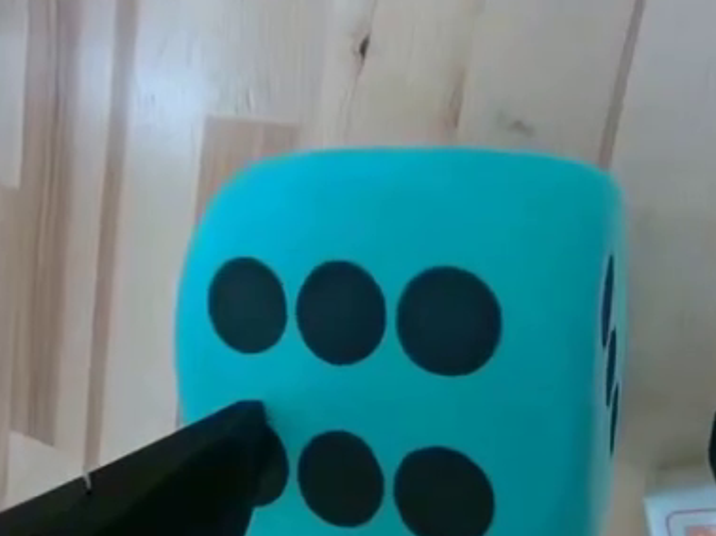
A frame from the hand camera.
Q1. Does the end effector need a leftward or rightward shift to align with the large cyan dotted die at x=401, y=306?
A1. left

Q2. Homework: in the wrist camera image, how far above or below the gripper axis is the large cyan dotted die at x=401, y=306?
A2. up 25 mm

